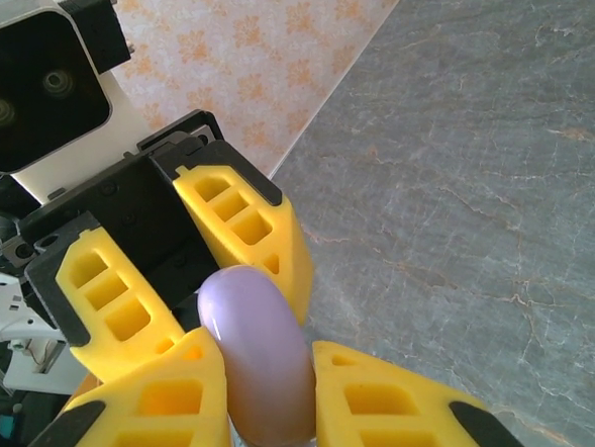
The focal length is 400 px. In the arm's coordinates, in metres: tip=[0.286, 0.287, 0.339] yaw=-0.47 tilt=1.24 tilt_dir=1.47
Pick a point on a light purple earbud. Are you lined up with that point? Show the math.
Light purple earbud: at (243, 308)
Spot straight below the gripper: (277, 357)
Error right in the picture ≈ 0.006 m (measured in the arm's xy plane; from this camera angle, the point appears left of the landing spot)
Error up in the picture ≈ 0.006 m
Picture right, in the arm's axes = (cos(yaw), sin(yaw)) = (cos(-0.47), sin(-0.47)) = (0.892, -0.453)
Picture up, in the arm's axes = (-sin(yaw), cos(yaw)) = (0.453, 0.892)
Move = error right × picture right + error up × picture up = 0.006 × (0.892, -0.453) + 0.006 × (0.453, 0.892) = (0.008, 0.003) m
Goal = tip + move = (0.286, 0.287) + (0.008, 0.003) = (0.294, 0.290) m
Length of the move = √(0.008² + 0.003²) = 0.009 m
Lined up (within 0.02 m)? 0.009 < 0.02, so yes
